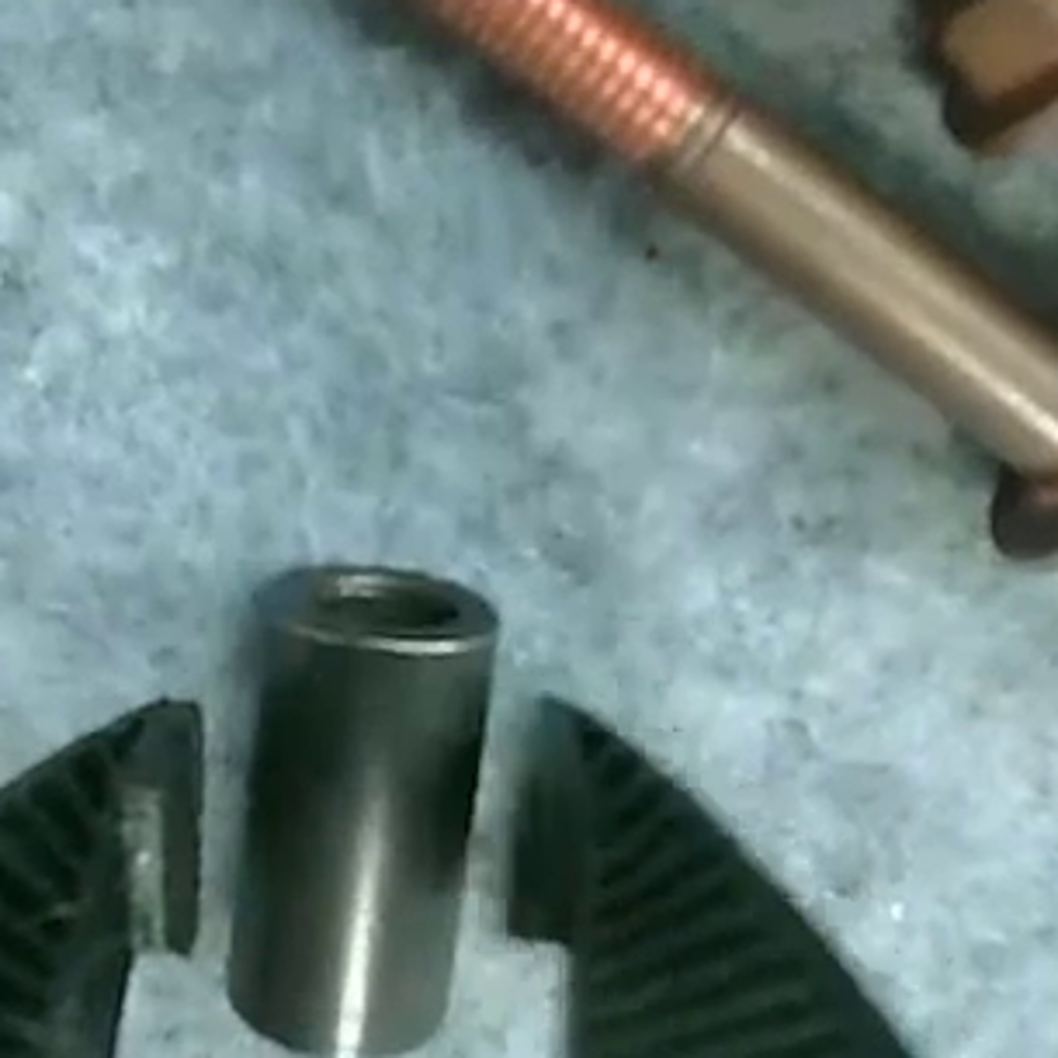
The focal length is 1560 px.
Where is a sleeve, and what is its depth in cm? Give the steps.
Position in the image: (362, 851)
Endpoints: (243, 803), (474, 827)
Size in the image = √((474 − 243)² + (827 − 803)²) = 232 px
Physical size ≈ 1.7 cm
Distance = focal length × physical size ÷ size in the image = 1560 × 1.7 ÷ 232 = 11.4 cm
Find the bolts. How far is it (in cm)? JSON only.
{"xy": [806, 286], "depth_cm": 11.0}
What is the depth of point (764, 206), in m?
0.11
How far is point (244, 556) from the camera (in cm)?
12.3
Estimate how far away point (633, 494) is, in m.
0.12
